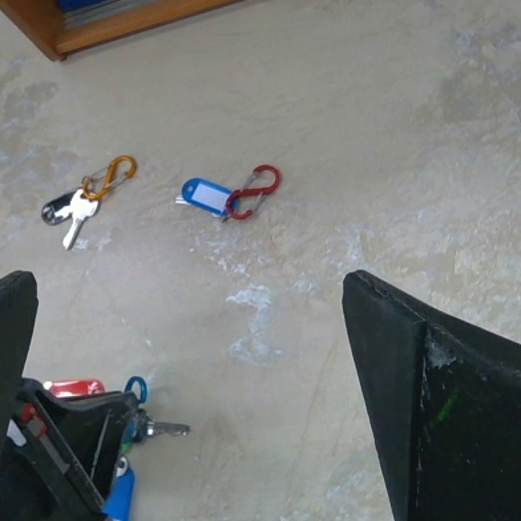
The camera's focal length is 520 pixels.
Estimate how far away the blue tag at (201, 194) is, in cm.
43.9
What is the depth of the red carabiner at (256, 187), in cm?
41.8
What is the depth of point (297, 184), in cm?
40.3
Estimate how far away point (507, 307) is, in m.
0.337
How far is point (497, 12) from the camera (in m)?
0.392
